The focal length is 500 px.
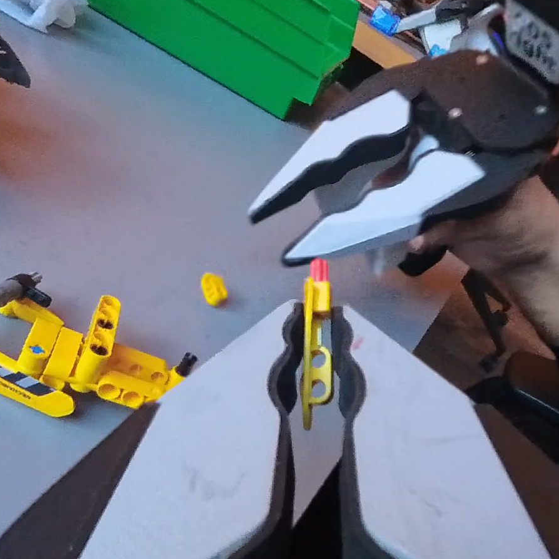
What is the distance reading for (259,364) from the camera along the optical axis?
0.341 ft

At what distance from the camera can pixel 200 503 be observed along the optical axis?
0.238 feet

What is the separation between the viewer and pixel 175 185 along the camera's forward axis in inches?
13.01

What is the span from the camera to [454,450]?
79 mm

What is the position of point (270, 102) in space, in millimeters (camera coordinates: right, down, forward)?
(-4, -162, 515)

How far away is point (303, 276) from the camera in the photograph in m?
0.308

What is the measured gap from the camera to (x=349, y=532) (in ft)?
0.224

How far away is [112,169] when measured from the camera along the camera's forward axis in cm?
31.3

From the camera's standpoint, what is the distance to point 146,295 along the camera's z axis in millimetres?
237

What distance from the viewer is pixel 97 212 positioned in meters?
0.272

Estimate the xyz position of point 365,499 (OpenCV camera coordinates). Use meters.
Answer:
(0.013, 0.034, 0.071)
